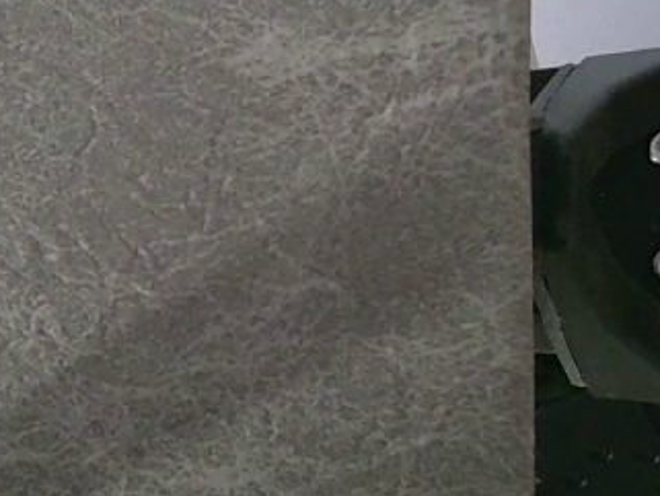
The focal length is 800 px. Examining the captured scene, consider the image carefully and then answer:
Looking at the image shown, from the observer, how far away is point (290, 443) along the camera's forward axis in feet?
0.26

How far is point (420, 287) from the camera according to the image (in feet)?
0.26

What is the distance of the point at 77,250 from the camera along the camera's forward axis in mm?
75

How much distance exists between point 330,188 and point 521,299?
0.02 metres

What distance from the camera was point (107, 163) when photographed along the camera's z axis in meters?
0.07

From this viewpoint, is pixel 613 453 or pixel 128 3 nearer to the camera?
pixel 128 3

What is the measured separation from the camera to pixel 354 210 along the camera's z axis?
0.254 ft

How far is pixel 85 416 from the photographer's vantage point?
7.7 centimetres

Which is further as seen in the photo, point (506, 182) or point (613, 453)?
point (613, 453)

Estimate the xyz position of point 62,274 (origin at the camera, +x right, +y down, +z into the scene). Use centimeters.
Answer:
(-2.6, 0.3, 7.5)

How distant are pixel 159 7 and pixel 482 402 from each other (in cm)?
4.9

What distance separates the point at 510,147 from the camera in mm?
79

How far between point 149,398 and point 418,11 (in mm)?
45

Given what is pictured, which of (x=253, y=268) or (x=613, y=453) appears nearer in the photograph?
(x=253, y=268)

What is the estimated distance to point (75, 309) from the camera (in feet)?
0.25

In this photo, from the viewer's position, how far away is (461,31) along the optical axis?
77mm

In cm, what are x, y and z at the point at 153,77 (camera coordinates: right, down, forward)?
(-1.7, -1.6, 7.5)

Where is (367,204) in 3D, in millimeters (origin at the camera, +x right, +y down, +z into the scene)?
(3, -4, 77)
